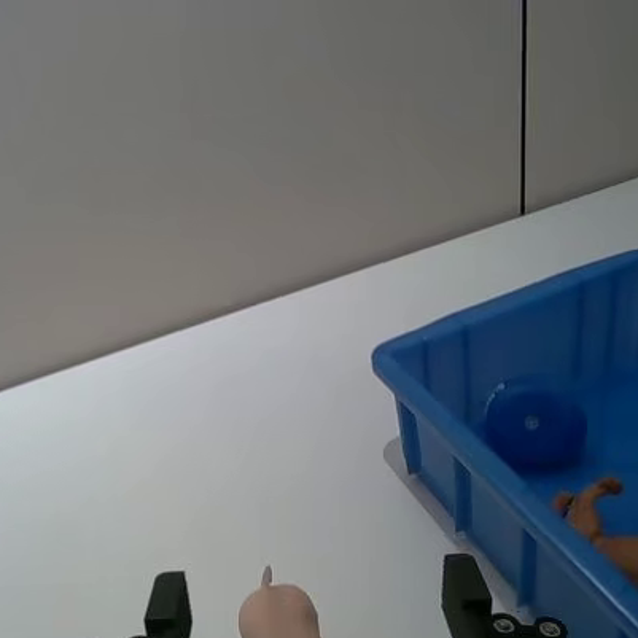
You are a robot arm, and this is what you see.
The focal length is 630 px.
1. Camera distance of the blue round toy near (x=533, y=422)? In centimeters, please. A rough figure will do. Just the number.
30
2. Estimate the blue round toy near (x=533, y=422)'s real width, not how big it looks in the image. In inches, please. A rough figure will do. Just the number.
2
